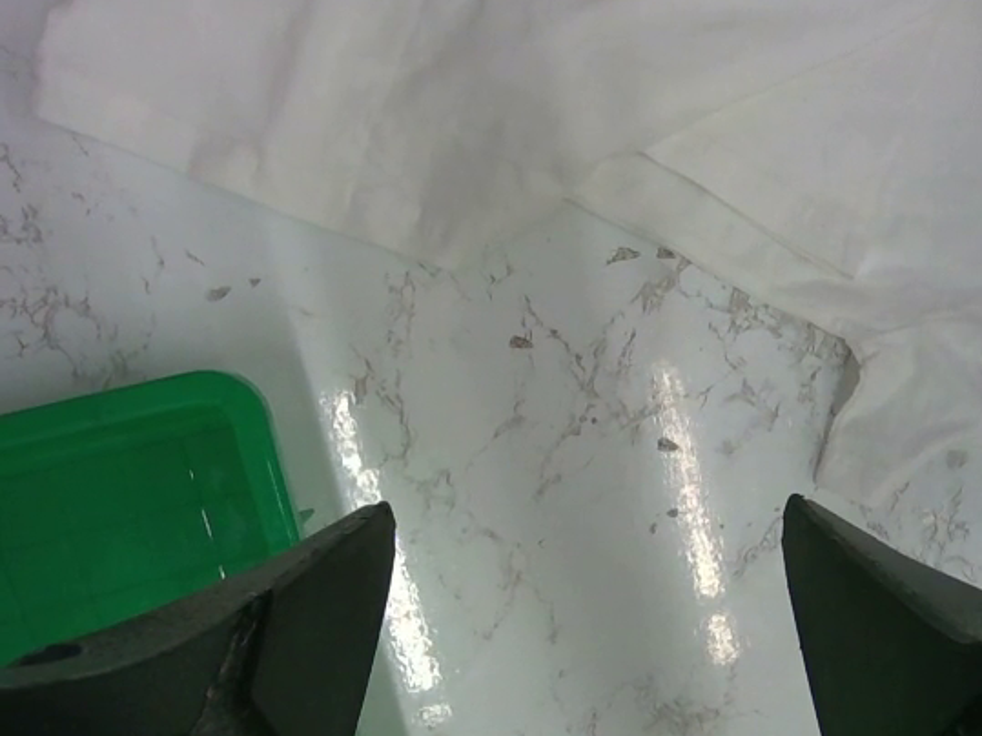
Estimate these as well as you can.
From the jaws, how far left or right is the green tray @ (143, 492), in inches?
left 7.2in
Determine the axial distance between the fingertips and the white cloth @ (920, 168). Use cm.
about 24.9cm
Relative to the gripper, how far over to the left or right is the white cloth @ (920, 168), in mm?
right 168mm
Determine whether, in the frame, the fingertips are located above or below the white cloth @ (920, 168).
below
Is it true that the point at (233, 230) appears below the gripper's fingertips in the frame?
no
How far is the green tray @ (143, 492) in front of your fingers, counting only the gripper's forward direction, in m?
about 0.084m
